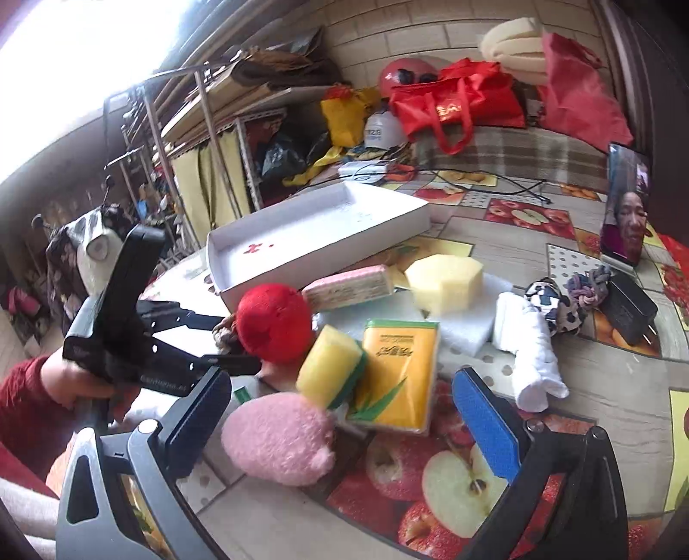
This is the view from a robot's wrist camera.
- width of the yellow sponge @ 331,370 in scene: 3.2 centimeters.
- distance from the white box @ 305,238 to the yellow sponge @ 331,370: 30.8 centimeters.
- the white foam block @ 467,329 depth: 18.9 centimeters.
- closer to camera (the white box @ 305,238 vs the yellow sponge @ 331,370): The yellow sponge.
